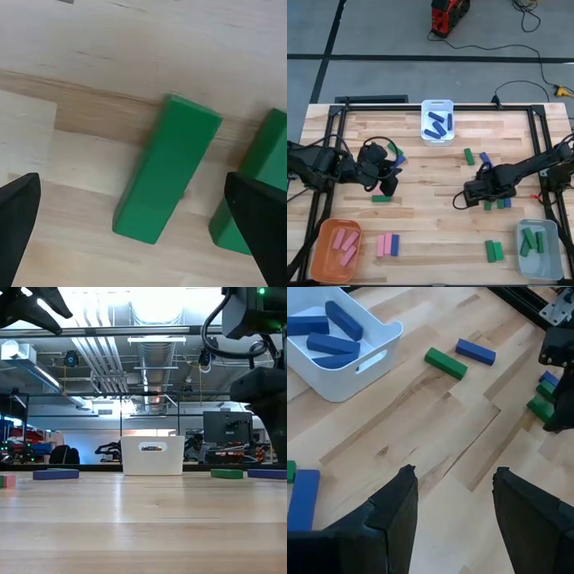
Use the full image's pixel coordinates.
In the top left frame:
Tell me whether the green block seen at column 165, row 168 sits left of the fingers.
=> no
